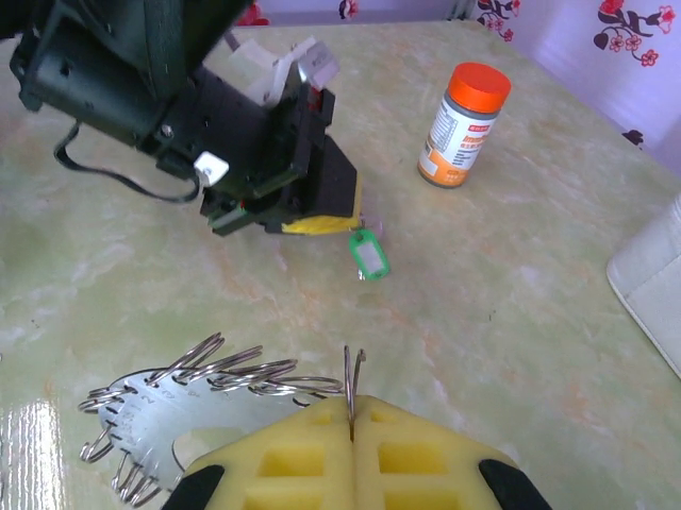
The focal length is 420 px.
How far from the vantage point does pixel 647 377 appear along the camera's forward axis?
1.061 feet

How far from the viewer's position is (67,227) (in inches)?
12.62

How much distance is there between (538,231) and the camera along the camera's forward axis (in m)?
0.408

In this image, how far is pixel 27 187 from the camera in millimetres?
338

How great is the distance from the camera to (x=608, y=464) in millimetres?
276

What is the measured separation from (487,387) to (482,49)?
56.8 centimetres

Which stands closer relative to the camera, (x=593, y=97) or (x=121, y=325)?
(x=121, y=325)

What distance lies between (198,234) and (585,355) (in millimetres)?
326

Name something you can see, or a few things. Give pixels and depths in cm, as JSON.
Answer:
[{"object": "small green-headed metal key", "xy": [368, 256], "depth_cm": 31.4}]

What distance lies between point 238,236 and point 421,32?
19.95 inches

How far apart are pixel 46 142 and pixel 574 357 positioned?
49.1 cm

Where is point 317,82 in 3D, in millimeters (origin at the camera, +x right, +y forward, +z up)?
(-17, 275, 116)

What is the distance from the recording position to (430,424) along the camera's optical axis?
0.251 feet

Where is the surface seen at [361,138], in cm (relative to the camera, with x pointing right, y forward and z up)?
(1.9, 45.4, 12.8)

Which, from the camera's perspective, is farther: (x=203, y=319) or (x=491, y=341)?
(x=491, y=341)

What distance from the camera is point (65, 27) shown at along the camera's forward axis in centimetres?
16.2

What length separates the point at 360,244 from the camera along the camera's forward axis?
0.309 meters

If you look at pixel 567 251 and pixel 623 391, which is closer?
pixel 623 391
